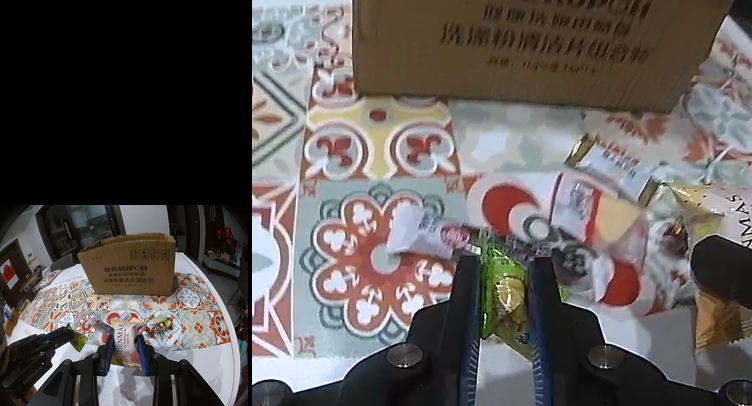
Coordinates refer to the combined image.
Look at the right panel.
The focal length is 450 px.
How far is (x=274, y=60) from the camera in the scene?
11.12 inches

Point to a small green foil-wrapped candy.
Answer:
(503, 297)

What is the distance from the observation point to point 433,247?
208 mm

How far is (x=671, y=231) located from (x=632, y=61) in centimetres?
11.1

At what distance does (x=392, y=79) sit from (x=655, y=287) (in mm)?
196

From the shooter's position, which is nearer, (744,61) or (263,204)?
(263,204)

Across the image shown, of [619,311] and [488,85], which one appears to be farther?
[488,85]

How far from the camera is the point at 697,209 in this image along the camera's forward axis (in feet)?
0.555

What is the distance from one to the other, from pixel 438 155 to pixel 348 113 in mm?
65

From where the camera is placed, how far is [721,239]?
14.7 centimetres

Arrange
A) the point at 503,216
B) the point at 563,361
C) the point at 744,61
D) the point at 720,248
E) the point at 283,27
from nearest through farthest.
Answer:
the point at 563,361 → the point at 720,248 → the point at 503,216 → the point at 283,27 → the point at 744,61

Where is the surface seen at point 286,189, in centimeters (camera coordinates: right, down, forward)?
(-11.6, -0.5, 22.5)

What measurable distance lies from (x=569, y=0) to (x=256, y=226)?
20.7cm

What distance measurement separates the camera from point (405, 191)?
0.787 ft

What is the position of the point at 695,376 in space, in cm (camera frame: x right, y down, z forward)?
(9.7, 9.0, 20.3)

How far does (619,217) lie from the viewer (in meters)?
0.244

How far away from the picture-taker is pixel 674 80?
11.46 inches

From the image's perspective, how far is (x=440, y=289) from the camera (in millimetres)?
210
